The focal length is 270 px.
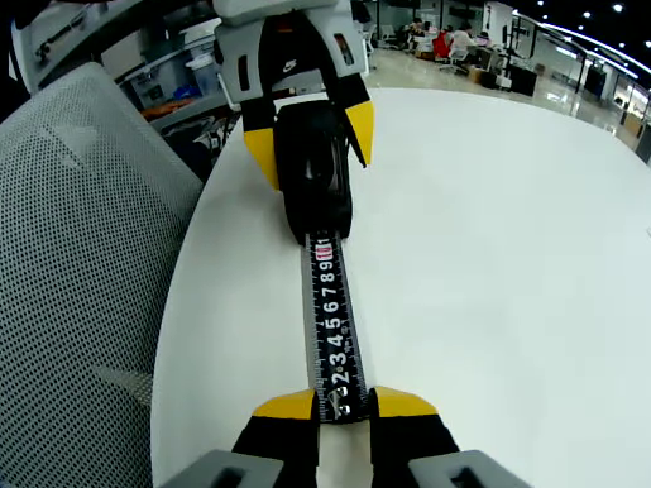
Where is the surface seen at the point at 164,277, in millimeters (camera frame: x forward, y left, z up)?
(214, 149, -28)

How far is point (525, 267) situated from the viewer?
15.6 centimetres

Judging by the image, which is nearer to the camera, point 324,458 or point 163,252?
point 324,458

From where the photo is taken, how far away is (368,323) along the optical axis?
0.145 metres

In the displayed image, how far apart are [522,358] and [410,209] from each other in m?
0.140

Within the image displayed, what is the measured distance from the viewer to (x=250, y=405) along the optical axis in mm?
119

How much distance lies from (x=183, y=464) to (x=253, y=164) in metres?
0.281

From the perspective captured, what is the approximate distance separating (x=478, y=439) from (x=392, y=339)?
7.5cm

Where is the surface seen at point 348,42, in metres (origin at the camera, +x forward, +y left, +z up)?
(0.140, -0.012, 0.134)

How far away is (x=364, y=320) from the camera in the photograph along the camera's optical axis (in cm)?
14.6

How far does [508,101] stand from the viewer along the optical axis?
1.484 feet

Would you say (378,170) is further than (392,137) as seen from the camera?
No

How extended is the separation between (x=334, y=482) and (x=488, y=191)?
25.8cm

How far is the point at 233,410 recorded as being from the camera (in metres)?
0.116

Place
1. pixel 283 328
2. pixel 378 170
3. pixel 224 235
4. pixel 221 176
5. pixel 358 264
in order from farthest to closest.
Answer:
1. pixel 221 176
2. pixel 378 170
3. pixel 224 235
4. pixel 358 264
5. pixel 283 328

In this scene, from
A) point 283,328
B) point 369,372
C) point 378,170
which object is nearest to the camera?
point 369,372

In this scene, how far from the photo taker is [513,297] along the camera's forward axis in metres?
0.142

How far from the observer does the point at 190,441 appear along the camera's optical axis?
0.103m

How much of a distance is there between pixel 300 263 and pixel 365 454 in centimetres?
12.5

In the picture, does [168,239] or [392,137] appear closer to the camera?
[168,239]

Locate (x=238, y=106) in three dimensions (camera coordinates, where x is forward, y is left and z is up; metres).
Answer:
(0.163, 0.062, 0.097)

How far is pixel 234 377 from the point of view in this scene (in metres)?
0.130

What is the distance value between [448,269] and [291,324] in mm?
106
